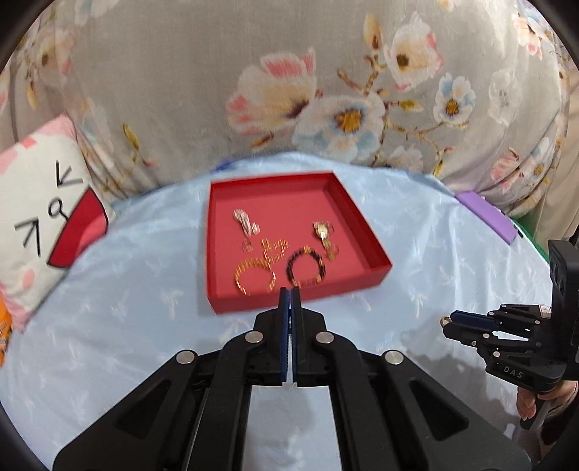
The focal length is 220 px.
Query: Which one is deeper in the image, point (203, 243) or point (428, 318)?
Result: point (203, 243)
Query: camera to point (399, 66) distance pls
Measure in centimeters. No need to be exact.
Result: 33 cm
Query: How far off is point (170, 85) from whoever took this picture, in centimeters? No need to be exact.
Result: 30 cm
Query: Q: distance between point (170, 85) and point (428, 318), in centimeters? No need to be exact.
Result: 58 cm
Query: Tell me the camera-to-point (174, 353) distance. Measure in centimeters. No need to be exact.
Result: 21 cm
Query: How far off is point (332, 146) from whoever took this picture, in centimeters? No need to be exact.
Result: 48 cm
